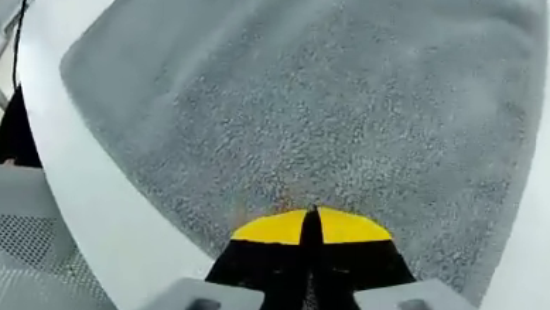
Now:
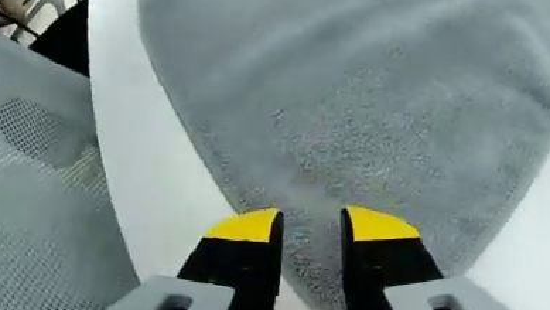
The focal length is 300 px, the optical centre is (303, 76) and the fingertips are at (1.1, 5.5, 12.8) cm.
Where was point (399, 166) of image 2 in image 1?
[383, 154]
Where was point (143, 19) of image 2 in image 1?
[69, 83]
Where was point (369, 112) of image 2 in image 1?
[327, 104]
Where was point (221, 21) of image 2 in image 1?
[142, 57]
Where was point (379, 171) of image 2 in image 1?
[361, 168]
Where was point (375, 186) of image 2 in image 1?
[362, 186]
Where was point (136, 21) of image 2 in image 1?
[64, 89]
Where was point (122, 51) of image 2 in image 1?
[62, 126]
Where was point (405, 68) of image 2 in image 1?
[352, 39]
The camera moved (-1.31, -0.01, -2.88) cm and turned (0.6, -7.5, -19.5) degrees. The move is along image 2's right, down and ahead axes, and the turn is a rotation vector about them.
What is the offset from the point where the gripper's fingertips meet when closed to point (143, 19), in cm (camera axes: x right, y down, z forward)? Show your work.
In image 1: (69, 83)
Lens distortion: too large to triangulate
Estimated depth ≈ 27.5 cm
Right of the camera ≈ -16.6 cm
Down from the camera ≈ -6.0 cm
Offset = (right, down, depth) − fingertips = (-16.6, -6.0, 27.5) − (1.1, 5.5, 12.8) = (-17.7, -11.5, 14.7) cm
Between the fingers? no
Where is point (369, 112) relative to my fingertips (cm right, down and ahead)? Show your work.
In image 1: (327, 104)
Lens distortion: too large to triangulate
Estimated depth ≈ 17.2 cm
Right of the camera = (x − centre x) × depth ÷ focal length = (369 − 303) × 17.2 ÷ 300 = 3.8 cm
Down from the camera = (y − centre y) × depth ÷ focal length = (112 − 76) × 17.2 ÷ 300 = 2.1 cm
Offset = (right, down, depth) − fingertips = (3.8, 2.1, 17.2) − (1.1, 5.5, 12.8) = (2.7, -3.4, 4.4) cm
Between the fingers? no
